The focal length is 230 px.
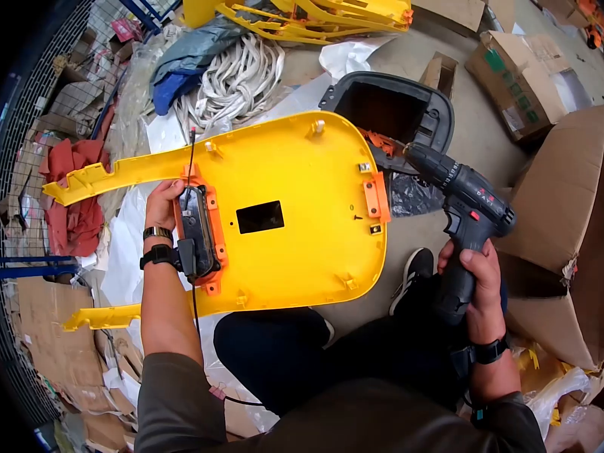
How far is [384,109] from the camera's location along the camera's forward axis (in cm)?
64.3

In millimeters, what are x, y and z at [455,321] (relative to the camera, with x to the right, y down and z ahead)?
(197, 124, 234)

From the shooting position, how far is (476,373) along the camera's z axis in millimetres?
223

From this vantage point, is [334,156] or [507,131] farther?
[507,131]

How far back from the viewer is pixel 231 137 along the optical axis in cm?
36.0

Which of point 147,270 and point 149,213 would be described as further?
point 149,213

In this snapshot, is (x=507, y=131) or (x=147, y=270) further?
(x=507, y=131)

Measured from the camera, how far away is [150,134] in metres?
0.963

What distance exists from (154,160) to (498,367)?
691 millimetres

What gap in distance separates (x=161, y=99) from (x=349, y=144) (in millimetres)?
958

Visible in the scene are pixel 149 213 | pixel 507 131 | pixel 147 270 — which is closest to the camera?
pixel 147 270

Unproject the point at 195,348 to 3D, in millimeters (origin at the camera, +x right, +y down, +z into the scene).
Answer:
(-161, 176, 281)

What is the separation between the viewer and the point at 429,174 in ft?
0.836

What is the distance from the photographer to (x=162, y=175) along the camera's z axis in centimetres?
42.8

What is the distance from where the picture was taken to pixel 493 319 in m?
0.216

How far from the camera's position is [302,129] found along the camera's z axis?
338 mm

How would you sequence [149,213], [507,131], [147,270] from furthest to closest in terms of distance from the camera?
[507,131], [149,213], [147,270]

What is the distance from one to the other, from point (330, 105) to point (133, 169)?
45.9 centimetres

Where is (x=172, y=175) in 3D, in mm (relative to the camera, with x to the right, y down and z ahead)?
(-279, -109, 433)

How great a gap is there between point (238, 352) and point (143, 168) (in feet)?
1.335

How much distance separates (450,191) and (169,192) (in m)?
0.468

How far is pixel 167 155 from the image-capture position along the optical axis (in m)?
0.383

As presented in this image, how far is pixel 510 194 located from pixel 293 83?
0.913 meters
